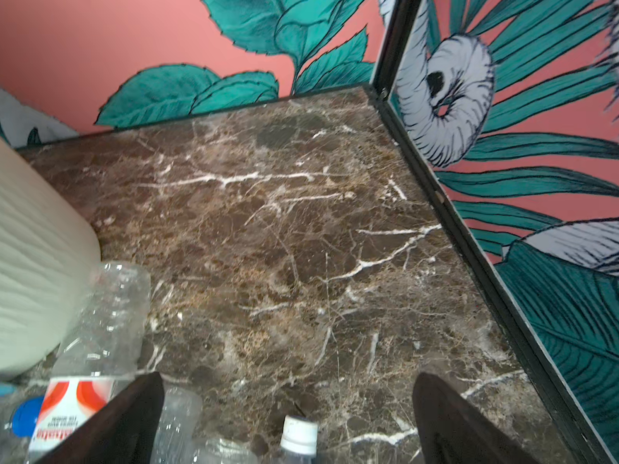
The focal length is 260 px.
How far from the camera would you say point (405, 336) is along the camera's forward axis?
1.004ft

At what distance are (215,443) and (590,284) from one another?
407 mm

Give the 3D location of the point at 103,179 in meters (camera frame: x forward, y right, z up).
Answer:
(0.377, -0.320, 0.076)

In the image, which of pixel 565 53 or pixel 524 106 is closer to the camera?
pixel 565 53

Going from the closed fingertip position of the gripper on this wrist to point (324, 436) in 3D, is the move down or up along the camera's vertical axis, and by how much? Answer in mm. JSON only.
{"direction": "down", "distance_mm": 137}

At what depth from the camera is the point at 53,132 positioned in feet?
1.396

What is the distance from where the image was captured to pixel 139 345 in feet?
0.867

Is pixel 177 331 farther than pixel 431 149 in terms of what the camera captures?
No

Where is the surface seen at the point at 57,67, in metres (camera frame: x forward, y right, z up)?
(0.363, -0.377, 0.232)

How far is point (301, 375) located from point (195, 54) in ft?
1.545

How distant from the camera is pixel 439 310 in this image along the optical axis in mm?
322

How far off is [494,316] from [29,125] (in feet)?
2.437

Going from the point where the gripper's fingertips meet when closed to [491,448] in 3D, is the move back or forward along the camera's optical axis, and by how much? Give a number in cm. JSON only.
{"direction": "back", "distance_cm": 3.0}

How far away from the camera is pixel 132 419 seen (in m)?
0.071

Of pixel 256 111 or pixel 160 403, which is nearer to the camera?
pixel 160 403

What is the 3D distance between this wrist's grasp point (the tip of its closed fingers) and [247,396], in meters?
0.212

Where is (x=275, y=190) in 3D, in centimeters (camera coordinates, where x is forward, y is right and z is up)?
(38.8, -5.2, 5.7)

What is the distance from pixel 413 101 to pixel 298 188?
11.22 inches

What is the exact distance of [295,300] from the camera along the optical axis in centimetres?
31.5

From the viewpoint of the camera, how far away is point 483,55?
36.0 centimetres

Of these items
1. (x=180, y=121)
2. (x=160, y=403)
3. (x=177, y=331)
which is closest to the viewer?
(x=160, y=403)

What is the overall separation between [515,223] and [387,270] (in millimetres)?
175

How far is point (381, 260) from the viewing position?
1.142 ft

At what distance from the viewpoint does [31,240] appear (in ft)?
0.702

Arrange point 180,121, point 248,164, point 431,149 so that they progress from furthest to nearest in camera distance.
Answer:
point 431,149 > point 180,121 > point 248,164

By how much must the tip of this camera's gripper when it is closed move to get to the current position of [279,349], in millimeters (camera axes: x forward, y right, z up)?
(196, -24, -71)

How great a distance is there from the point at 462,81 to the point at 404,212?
193 millimetres
